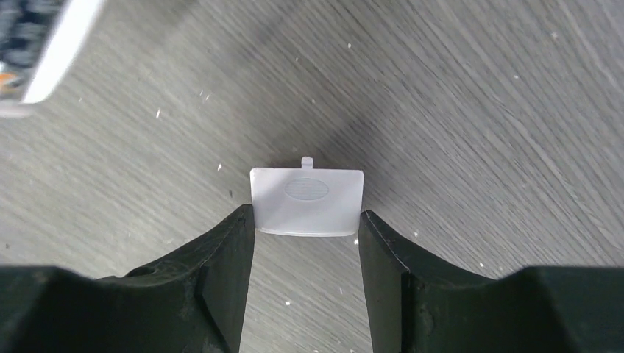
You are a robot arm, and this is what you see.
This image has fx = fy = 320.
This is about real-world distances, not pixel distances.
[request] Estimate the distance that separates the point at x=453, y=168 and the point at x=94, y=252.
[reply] Around 0.195 m.
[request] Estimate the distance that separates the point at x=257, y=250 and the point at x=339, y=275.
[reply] Around 0.049 m.
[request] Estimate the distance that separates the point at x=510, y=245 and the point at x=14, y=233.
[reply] Around 0.266 m.
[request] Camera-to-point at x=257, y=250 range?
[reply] Around 0.173 m.
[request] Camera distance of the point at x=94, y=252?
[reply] Around 0.176 m.
